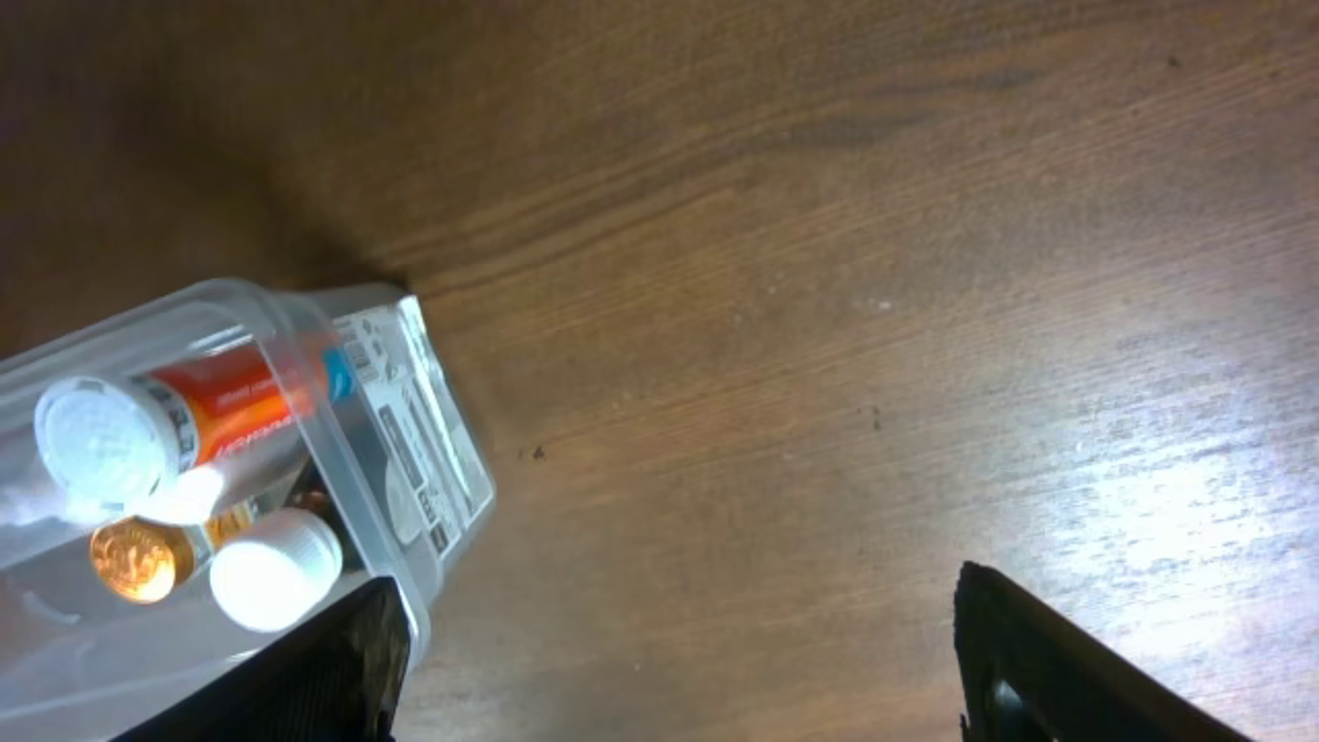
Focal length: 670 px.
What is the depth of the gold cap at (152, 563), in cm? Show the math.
Actual size: about 4.2 cm
Edges: (90, 549), (191, 573)
Size in pixels = sqrt((191 - 90)^2 + (573 - 549)^2) = 104 px
Depth = focal length * actual size / size in pixels = 670 * 4.2 / 104 = 27.1 cm
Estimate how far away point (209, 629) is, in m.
0.348
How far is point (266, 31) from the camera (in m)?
0.265
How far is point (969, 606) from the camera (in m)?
0.083
